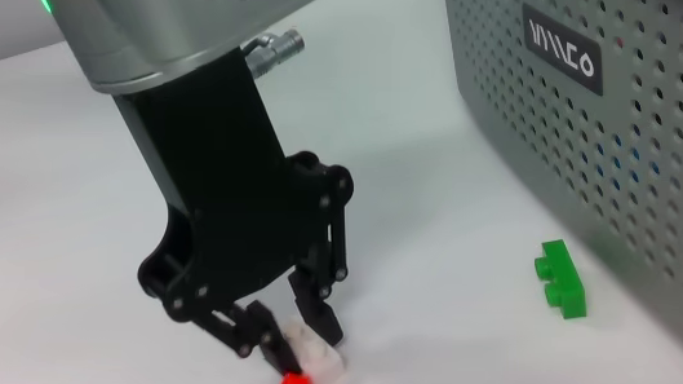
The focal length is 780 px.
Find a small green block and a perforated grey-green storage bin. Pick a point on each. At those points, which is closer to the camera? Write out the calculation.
Small green block: at (554, 269), depth ~ 33.0 cm
Perforated grey-green storage bin: at (575, 18), depth ~ 28.7 cm
Depths: 28.7 < 33.0
Closer to the camera: perforated grey-green storage bin
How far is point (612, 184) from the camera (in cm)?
30.3
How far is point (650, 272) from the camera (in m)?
0.299
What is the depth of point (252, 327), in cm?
29.7
